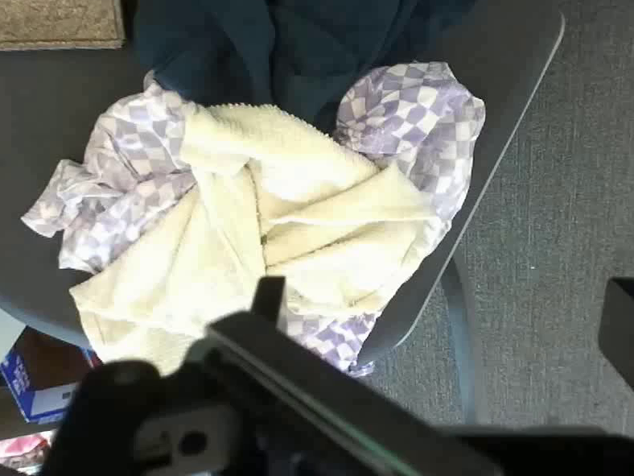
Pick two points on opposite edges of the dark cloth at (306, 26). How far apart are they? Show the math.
Actual span ~ 23.6 cm
Edge pixels: (133, 26), (449, 26)
Span in pixels = 449 - 133 = 316 px
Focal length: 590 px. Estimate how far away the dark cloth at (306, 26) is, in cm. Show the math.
Depth = focal length * actual span / span in pixels = 590 * 23.6 / 316 = 44.1 cm
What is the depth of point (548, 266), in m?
1.45
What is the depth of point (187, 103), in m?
0.45
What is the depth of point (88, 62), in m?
0.47
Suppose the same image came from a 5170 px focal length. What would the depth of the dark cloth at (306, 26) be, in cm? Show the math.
Depth = focal length * actual span / span in pixels = 5170 * 23.6 / 316 = 386.1 cm
